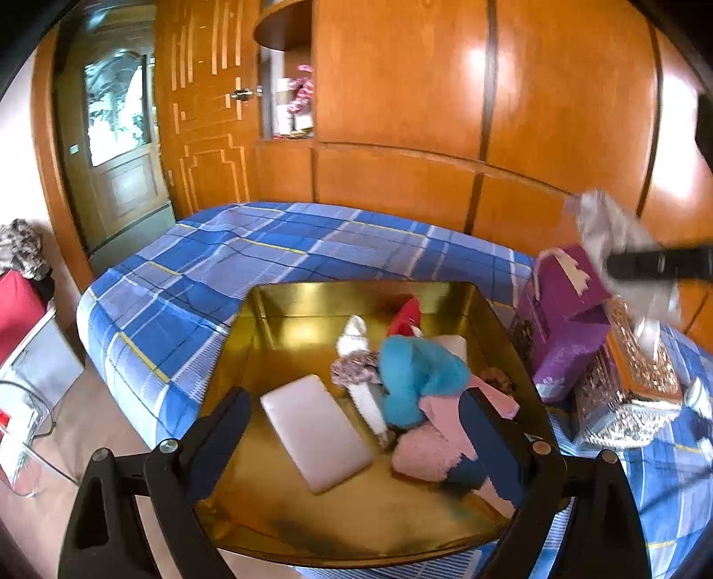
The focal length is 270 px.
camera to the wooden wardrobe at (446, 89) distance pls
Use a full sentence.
The wooden wardrobe at (446, 89) has a depth from the camera of 380 mm.
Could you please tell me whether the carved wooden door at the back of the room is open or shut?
The carved wooden door is standing open.
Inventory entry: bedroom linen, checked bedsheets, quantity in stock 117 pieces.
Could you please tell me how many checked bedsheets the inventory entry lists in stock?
The entry lists 117 pieces in stock.
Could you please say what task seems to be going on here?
Small items seem to be being sorted or moved into or out of a tray.
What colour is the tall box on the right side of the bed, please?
Purple.
